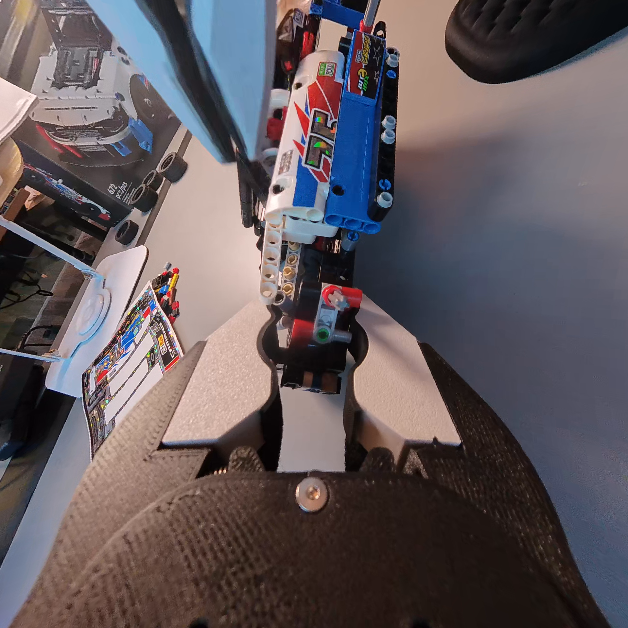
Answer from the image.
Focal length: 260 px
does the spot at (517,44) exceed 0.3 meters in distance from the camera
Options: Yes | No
No
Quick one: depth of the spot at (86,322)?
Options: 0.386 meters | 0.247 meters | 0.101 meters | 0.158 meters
0.386 meters
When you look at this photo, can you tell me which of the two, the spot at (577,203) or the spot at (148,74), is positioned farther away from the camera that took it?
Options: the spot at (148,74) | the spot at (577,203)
the spot at (577,203)
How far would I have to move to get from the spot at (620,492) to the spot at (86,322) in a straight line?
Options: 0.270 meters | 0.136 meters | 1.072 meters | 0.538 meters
0.538 meters
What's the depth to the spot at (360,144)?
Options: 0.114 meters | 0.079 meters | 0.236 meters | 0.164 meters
0.114 meters
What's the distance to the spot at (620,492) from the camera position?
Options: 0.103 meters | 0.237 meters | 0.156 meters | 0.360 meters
0.103 meters
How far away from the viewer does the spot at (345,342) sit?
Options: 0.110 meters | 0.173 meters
0.110 meters
